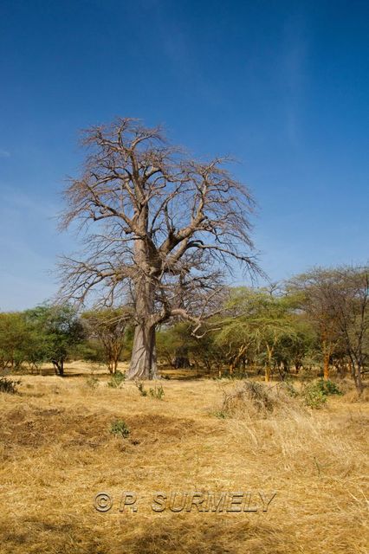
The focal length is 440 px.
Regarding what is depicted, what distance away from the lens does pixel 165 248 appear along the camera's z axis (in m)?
21.8

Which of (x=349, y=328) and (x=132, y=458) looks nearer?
(x=132, y=458)

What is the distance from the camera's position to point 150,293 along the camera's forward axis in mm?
20734

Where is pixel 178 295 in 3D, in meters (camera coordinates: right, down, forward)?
(-0.27, 0.88, 20.62)

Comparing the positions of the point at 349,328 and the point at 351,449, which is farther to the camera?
the point at 349,328

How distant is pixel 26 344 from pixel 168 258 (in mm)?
12219

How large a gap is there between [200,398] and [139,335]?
349 inches

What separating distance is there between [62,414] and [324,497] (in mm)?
5579

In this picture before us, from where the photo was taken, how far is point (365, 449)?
582 cm

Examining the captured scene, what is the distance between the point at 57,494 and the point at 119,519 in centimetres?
87

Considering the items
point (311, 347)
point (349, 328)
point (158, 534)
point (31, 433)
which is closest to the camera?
point (158, 534)

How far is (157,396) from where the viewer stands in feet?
41.7

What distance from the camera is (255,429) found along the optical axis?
688 centimetres

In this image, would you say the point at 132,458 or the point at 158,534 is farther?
the point at 132,458

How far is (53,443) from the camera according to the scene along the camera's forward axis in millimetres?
6047

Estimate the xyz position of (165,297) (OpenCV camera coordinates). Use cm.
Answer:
(-86, 94, 2019)

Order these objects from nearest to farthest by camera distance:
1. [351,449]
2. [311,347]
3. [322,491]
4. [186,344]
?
1. [322,491]
2. [351,449]
3. [311,347]
4. [186,344]

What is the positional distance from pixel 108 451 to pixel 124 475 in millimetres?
1002

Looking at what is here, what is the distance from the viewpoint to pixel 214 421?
8352 mm

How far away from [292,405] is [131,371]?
13.3m

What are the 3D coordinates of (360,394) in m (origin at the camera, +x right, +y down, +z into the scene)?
(5.25, 3.50, 13.00)

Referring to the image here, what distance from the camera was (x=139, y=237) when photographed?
20.9 meters

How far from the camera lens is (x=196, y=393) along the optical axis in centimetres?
1514
